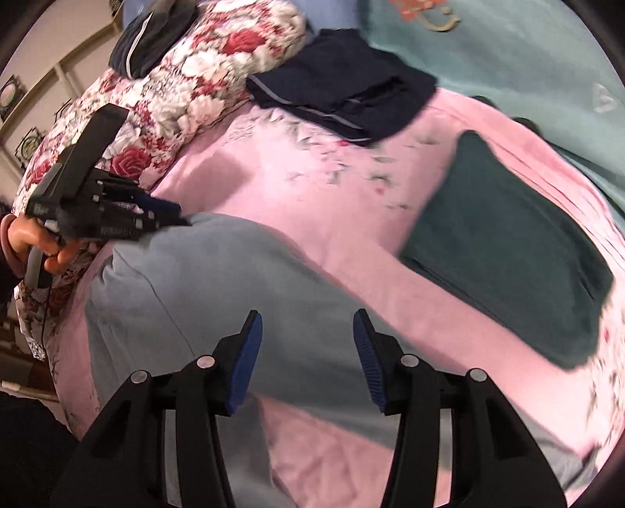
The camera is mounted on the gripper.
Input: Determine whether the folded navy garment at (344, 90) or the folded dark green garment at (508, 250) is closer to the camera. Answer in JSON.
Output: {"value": "folded dark green garment"}
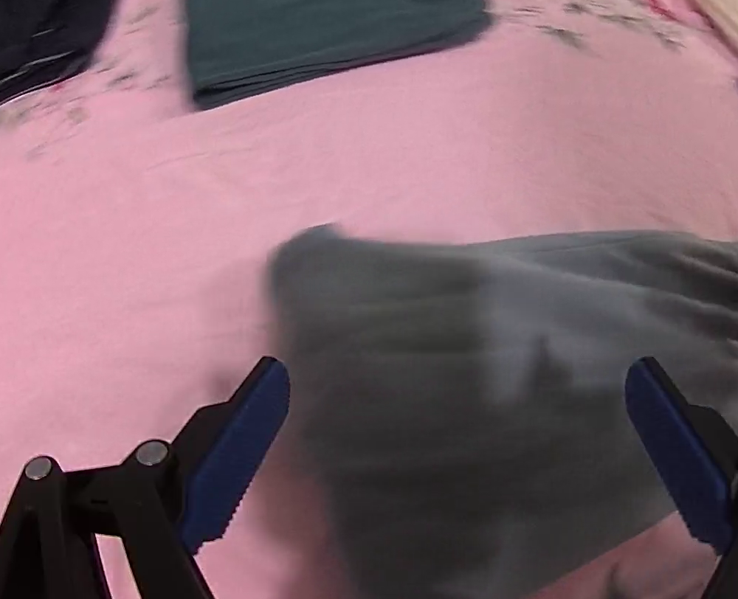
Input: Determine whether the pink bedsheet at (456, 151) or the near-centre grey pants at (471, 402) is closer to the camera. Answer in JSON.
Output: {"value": "near-centre grey pants"}
